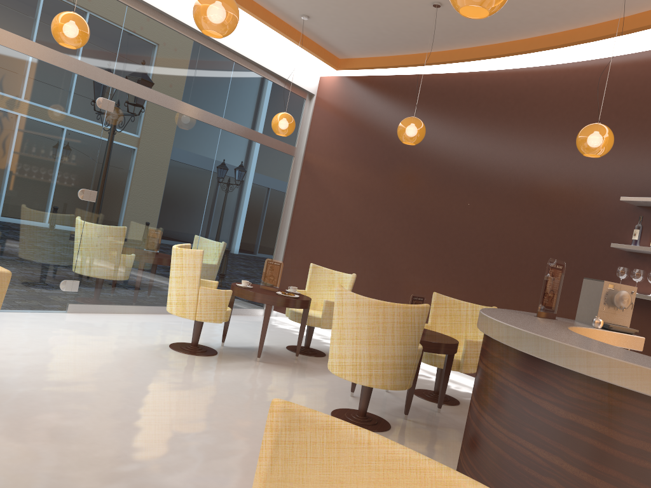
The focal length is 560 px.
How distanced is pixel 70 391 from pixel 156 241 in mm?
3308

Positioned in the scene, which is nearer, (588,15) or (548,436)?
(548,436)

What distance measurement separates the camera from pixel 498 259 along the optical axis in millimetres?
6575

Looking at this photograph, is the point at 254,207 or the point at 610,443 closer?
the point at 610,443

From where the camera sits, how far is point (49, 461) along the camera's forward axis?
276 centimetres

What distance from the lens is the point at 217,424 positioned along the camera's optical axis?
3.71 meters

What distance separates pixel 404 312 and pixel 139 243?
12.8 ft

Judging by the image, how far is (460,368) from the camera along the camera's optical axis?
17.6 ft

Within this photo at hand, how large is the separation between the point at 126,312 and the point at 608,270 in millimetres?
5321

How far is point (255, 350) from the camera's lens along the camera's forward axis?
20.2 feet

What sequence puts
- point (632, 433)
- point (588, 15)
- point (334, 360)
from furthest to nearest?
point (588, 15), point (334, 360), point (632, 433)

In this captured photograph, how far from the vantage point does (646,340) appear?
16.7 feet

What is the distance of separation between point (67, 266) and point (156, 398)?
2.74 m

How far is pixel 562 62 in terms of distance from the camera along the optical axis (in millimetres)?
6501

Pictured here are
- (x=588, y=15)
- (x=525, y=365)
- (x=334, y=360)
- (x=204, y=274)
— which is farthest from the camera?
(x=204, y=274)

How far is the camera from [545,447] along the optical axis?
2.45 metres

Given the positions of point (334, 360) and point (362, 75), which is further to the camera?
point (362, 75)

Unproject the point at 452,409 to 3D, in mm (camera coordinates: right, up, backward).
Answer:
(1202, -1562, -5318)

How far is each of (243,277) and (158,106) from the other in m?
2.76

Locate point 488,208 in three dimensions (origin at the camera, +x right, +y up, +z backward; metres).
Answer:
(1.95, 0.42, -6.76)

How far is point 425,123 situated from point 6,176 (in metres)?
4.97

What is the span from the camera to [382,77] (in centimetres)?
805

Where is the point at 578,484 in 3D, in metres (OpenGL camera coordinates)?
(1.03, -0.98, -2.29)
